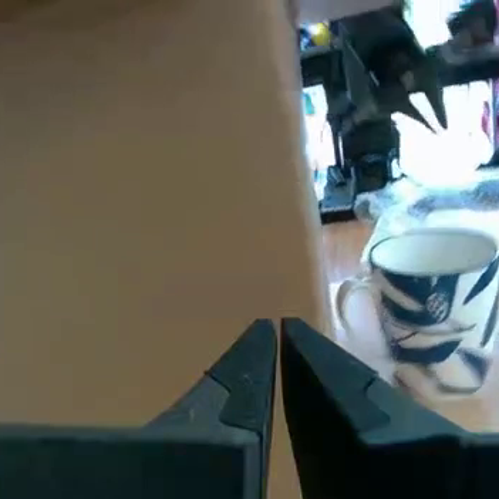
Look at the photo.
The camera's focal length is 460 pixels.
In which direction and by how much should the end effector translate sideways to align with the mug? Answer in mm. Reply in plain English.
Relative to the jaws, the side-to-side position of the mug is 105 millimetres to the right.
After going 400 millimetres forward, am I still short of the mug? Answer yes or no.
No
